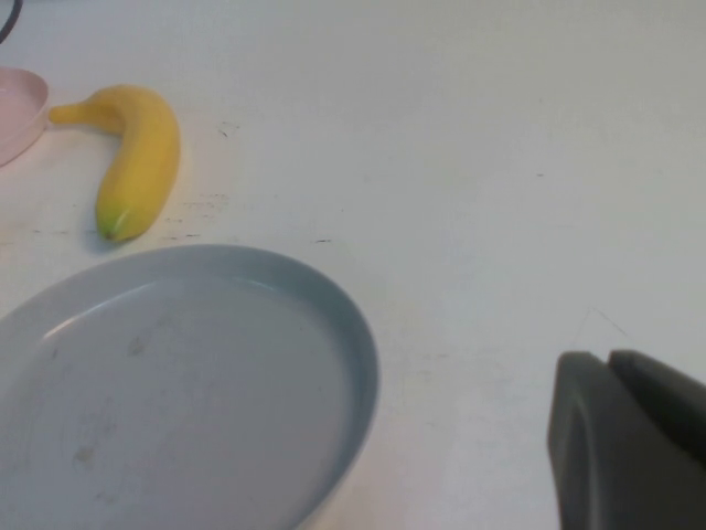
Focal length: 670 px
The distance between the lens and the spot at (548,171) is 38.4 cm.
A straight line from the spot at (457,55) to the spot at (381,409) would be 33.8 cm long.
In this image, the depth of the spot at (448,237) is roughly 34.6 cm.
